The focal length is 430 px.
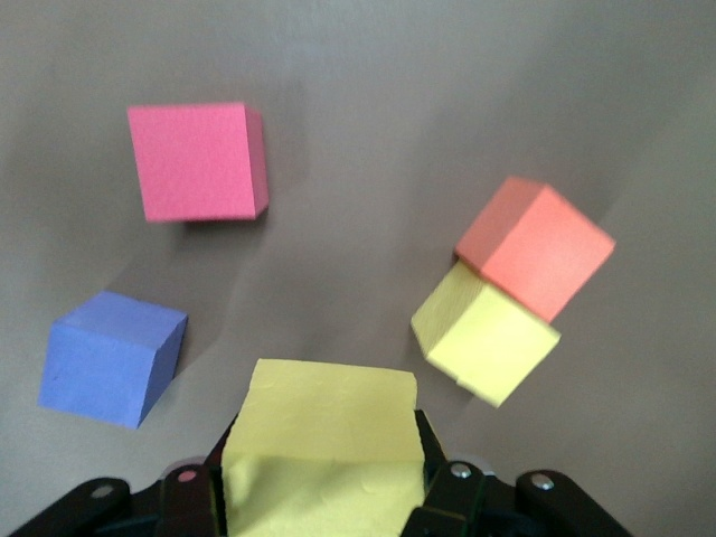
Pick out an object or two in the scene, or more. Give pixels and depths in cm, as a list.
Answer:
- yellow block (322, 452): 11.3 cm

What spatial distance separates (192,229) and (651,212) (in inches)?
12.94

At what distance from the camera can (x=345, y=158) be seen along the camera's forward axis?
290mm

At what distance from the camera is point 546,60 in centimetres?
28.1

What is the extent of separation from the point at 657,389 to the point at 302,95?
0.361 meters

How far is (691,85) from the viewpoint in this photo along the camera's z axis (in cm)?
29.0

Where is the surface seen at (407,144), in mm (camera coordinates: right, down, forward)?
(32, -84, 291)

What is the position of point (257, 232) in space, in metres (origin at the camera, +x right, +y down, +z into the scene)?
(-0.071, -0.027, 0.301)

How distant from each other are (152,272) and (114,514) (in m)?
0.230

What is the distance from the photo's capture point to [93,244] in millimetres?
298

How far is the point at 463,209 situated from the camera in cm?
30.5

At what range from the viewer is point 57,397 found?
249 millimetres

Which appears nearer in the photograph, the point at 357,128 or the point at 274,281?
the point at 357,128

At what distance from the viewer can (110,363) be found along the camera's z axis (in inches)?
9.77

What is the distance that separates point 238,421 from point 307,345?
0.666 ft

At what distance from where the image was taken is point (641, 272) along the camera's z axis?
1.066 feet

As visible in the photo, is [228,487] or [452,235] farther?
[452,235]
